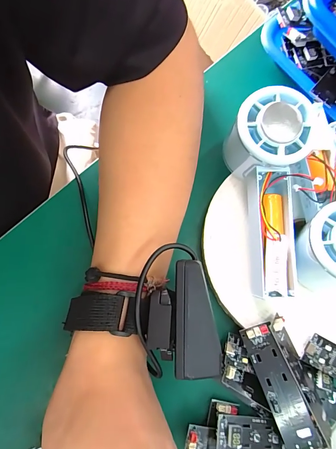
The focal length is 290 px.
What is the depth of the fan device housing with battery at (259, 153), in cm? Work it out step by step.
Opposite edges: (291, 88), (252, 294)
Actual size ~ 16.4 cm
Apparent size = sqrt((291 - 252)**2 + (294 - 88)**2) = 210 px
Distance = focal length * actual size / apparent size = 290 * 16.4 / 210 = 22.6 cm
